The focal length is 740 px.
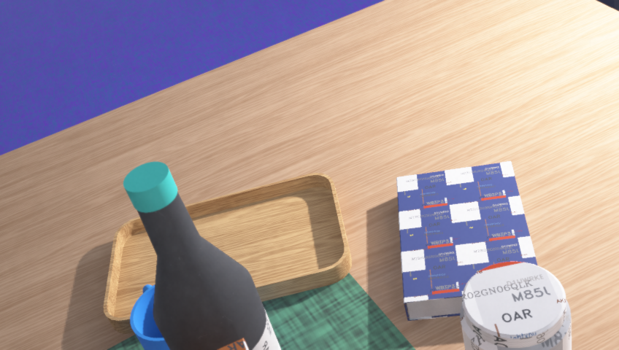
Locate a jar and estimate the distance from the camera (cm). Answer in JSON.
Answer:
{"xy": [515, 309], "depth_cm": 55.0}

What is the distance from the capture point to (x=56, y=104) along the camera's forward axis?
8.428ft

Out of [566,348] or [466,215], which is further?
[466,215]

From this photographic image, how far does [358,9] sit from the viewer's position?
2.603 meters

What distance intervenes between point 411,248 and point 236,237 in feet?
0.721

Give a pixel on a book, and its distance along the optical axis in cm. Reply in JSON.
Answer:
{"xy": [457, 233], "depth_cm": 74.8}

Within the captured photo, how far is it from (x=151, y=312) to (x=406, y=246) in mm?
261

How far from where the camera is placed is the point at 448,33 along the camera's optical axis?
1.116m

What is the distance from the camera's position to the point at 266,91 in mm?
1107

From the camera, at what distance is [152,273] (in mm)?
844

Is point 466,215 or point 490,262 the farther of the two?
point 466,215

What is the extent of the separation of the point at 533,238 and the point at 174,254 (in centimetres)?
41.9

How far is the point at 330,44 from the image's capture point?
1175mm

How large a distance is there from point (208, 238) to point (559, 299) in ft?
1.455

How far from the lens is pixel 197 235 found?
19.51 inches

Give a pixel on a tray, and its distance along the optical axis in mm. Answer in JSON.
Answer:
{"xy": [253, 232], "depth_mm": 859}

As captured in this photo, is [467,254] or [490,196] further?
[490,196]

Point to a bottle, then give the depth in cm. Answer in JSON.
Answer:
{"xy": [194, 274], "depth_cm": 49.4}

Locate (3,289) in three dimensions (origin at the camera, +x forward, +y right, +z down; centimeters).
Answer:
(88.8, -37.0, 13.9)

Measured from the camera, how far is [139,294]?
0.822 m

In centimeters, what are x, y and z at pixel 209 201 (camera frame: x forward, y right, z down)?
(89.4, -12.2, 3.2)
